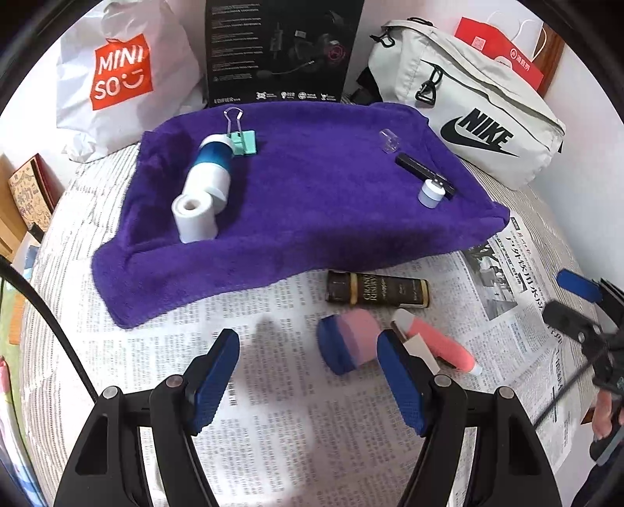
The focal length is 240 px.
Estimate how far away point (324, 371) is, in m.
0.138
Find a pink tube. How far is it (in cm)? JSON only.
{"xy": [445, 347], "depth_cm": 14.0}
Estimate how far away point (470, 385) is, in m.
0.136
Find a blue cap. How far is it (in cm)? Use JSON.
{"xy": [332, 347], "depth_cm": 12.9}
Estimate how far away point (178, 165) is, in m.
0.195
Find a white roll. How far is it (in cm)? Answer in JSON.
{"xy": [194, 210], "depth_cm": 14.3}
